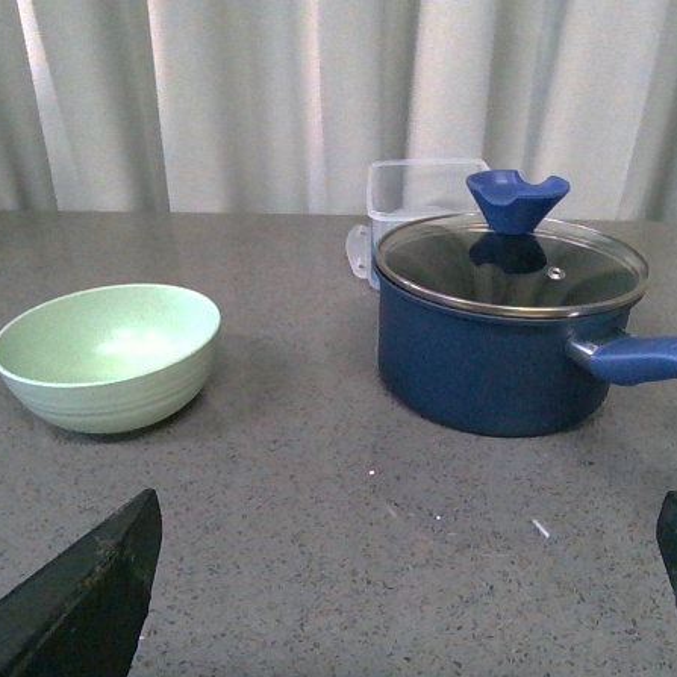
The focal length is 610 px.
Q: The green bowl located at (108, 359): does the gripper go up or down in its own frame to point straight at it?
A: Down.
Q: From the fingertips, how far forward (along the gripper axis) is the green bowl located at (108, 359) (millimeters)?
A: 293 millimeters.
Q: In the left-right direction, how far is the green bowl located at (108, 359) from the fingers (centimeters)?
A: Left by 17.8 centimeters.
